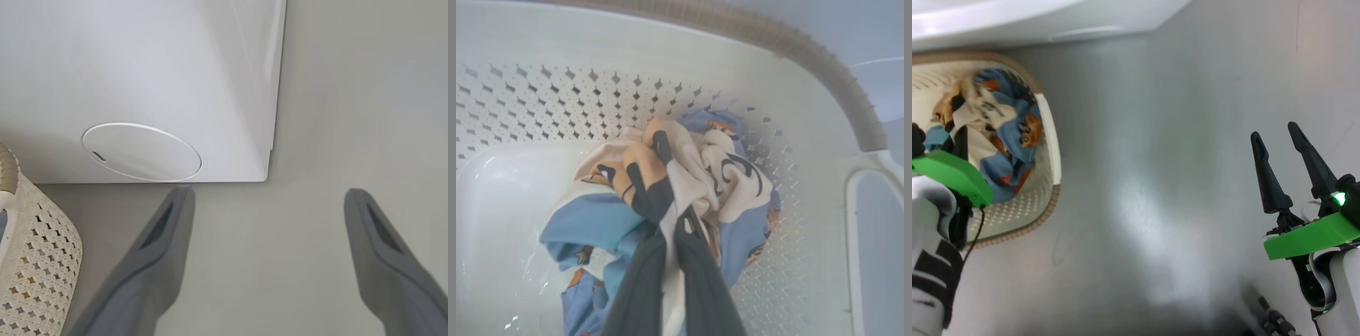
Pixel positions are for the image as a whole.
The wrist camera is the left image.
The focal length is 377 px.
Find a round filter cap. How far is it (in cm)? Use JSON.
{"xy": [142, 153], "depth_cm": 33.8}
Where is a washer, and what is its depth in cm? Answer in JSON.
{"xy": [73, 14], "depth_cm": 21.1}
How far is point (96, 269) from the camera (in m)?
0.38
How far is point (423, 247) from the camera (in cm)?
33.1
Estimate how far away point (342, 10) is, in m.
0.51
